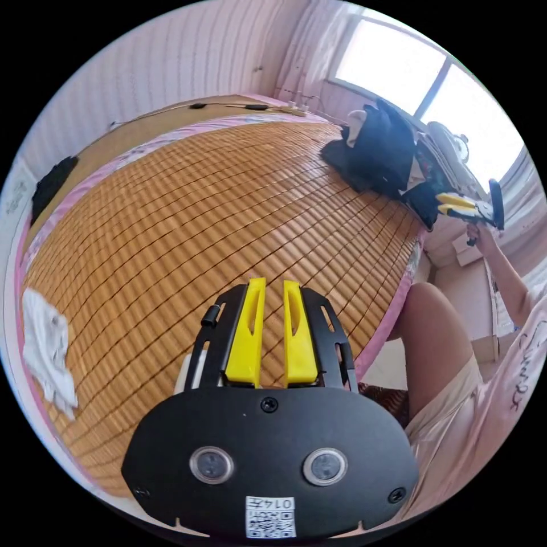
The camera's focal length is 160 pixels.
[request] which one closer to camera, the spot at pixel 337,233 or the spot at pixel 404,199?
[A] the spot at pixel 337,233 [B] the spot at pixel 404,199
[reply] [A] the spot at pixel 337,233
[request] the spot at pixel 240,171 or the spot at pixel 274,331 nearer to camera
[A] the spot at pixel 240,171 [B] the spot at pixel 274,331
[reply] [B] the spot at pixel 274,331
[request] What's the distance to the spot at pixel 152,303 from the camera position?
[A] 17 cm [B] 39 cm [C] 25 cm
[reply] [C] 25 cm
[request] Depth reading at the spot at pixel 160,278?
[A] 28 cm [B] 52 cm [C] 8 cm [D] 15 cm
[reply] [A] 28 cm
[request] If you measured straight from the spot at pixel 160,278 to the spot at pixel 240,171 with a ruler, what would you get?
[A] 40 cm [B] 19 cm
[reply] [A] 40 cm
[request] Estimate the camera's range to the spot at pixel 378,207.
[A] 125 cm [B] 53 cm [C] 35 cm [D] 82 cm
[reply] [B] 53 cm
